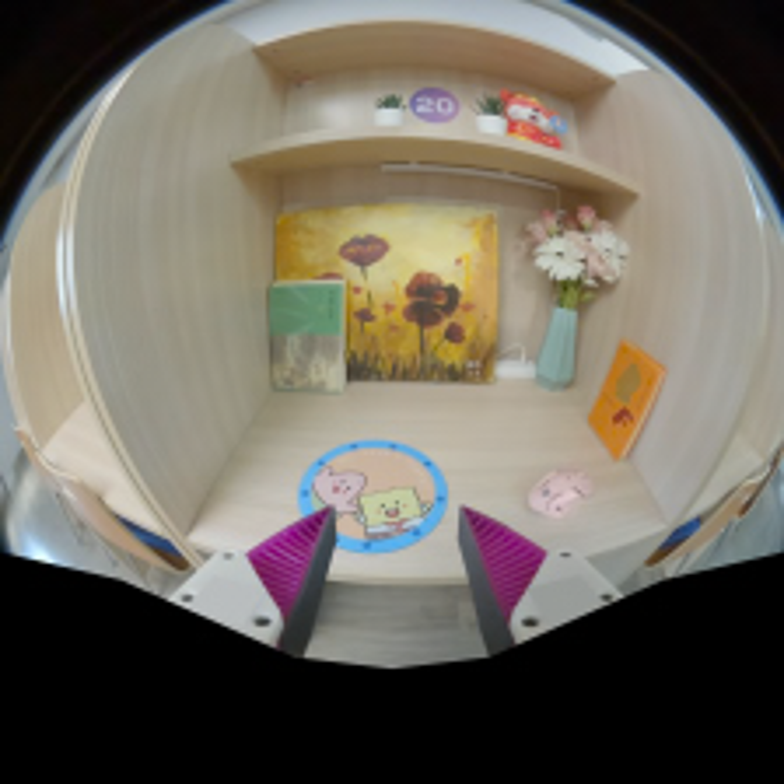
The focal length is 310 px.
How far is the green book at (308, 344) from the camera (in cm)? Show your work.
Actual span ≈ 23.6 cm
Edges: (308, 281), (308, 390)
Span in the image = 390 - 281 = 109 px
Distance from the camera = focal length * actual span / span in the image = 310 * 23.6 / 109 = 67.1 cm
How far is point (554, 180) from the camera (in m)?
0.472
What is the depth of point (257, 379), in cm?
59.5
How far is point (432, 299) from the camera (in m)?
0.630
